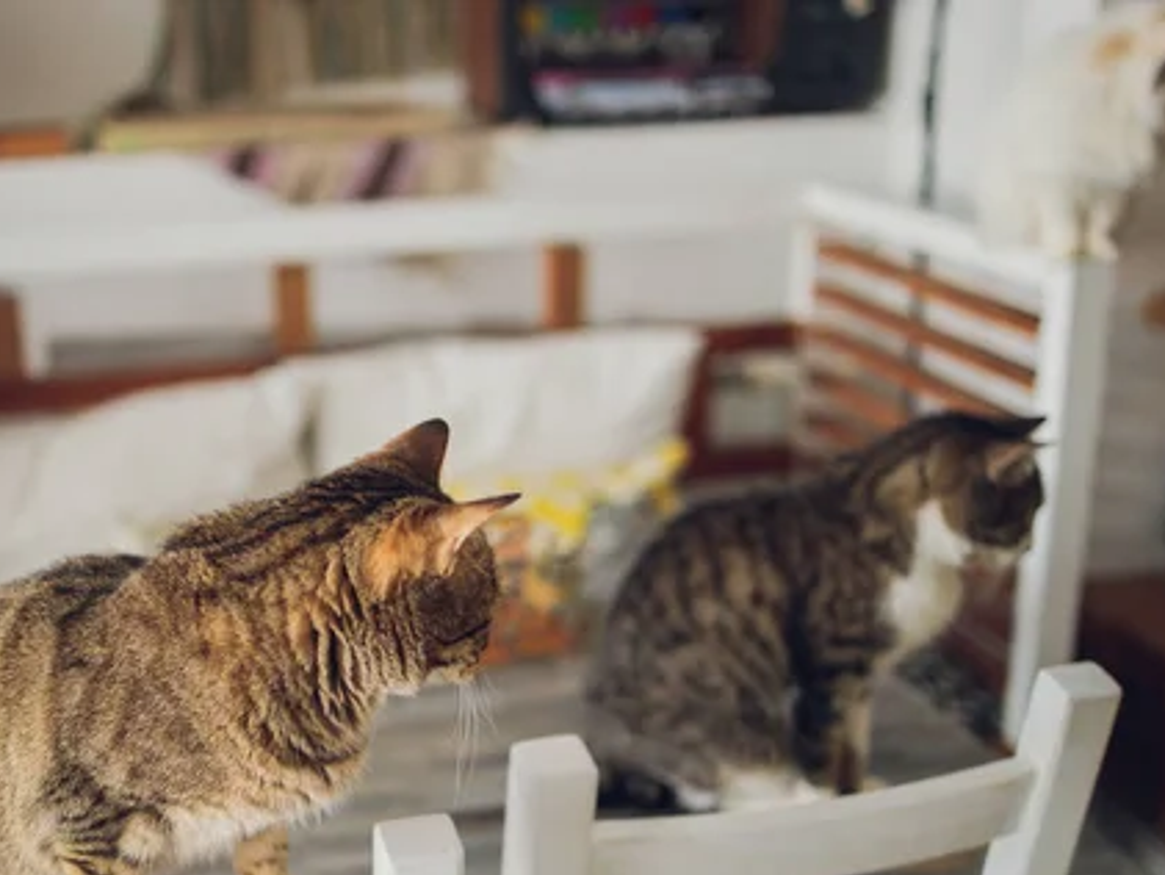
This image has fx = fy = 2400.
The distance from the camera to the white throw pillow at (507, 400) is 8 ft.
